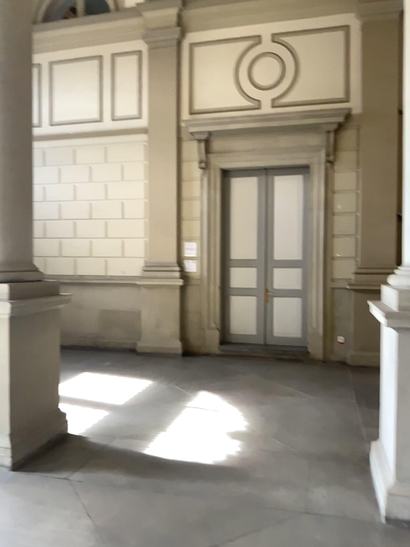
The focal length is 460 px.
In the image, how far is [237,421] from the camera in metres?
4.61

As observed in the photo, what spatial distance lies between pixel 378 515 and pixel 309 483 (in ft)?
1.81

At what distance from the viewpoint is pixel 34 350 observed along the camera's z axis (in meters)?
3.89

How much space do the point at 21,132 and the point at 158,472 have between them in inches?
118

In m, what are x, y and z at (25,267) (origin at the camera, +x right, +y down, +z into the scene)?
(-1.54, 0.00, 3.93)

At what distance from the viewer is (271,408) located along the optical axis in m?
4.94

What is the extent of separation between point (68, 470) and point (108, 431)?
2.60 feet

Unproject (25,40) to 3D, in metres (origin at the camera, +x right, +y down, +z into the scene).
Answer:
(-1.53, -1.95, 3.91)

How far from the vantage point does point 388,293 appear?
281 centimetres

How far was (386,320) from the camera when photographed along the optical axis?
2891mm

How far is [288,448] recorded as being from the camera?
3957 millimetres

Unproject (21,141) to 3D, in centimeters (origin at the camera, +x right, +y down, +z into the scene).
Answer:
(-156, -108, 388)

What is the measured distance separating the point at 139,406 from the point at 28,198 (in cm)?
249

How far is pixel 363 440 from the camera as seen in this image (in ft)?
13.5

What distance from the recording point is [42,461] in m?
3.69

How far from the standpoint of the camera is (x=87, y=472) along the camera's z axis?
351 centimetres

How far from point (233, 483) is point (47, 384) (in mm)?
1871
